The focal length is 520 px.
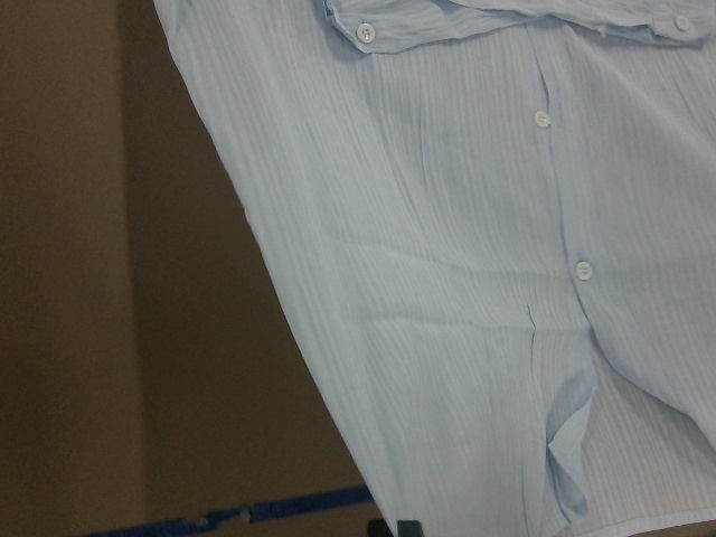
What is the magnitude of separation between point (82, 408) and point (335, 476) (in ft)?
0.439

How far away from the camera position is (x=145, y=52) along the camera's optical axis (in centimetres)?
29.7

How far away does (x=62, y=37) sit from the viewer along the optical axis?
288mm

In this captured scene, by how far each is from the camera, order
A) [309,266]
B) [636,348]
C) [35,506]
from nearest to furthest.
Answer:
[309,266], [35,506], [636,348]

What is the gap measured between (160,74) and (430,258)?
18.6cm

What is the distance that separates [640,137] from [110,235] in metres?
0.339

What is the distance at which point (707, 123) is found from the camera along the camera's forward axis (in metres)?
0.368

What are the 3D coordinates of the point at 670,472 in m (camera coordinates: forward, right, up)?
(0.320, 0.193, -0.124)

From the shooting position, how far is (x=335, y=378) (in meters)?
0.209

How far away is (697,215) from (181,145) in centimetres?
33.3

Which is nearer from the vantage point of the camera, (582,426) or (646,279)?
(582,426)

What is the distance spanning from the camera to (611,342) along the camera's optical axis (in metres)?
0.326

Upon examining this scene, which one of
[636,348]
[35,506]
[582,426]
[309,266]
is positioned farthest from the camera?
[636,348]

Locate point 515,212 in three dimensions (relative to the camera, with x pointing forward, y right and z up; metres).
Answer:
(0.320, 0.096, 0.037)

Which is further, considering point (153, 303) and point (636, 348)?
point (636, 348)

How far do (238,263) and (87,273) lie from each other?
76mm

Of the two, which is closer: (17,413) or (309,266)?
(309,266)

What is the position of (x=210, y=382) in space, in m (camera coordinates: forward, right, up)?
(0.274, -0.078, -0.058)

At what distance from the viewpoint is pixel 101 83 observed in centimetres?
28.8

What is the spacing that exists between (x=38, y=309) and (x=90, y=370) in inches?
1.59

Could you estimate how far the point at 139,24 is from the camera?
298 millimetres

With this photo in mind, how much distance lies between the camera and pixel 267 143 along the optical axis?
0.236 m

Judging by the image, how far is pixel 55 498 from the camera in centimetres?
24.9
